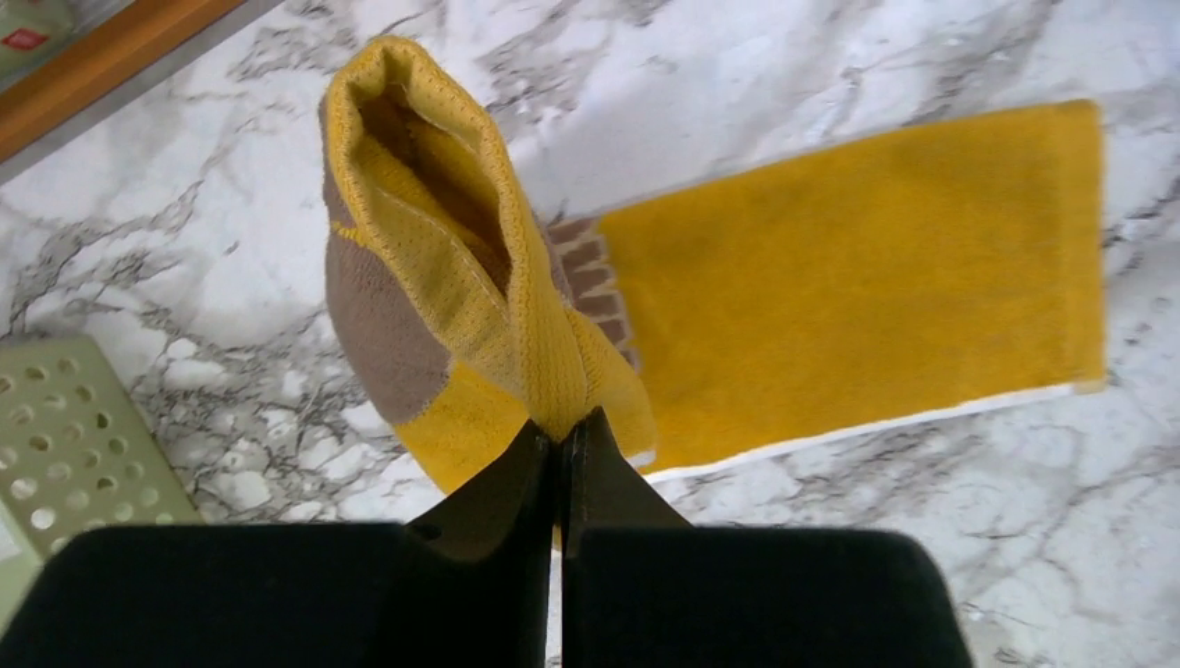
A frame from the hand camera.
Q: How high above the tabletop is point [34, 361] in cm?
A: 3.6
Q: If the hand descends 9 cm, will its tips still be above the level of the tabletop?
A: Yep.
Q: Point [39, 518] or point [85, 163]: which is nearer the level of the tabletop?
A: point [85, 163]
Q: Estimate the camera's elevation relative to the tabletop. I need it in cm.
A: 27.6
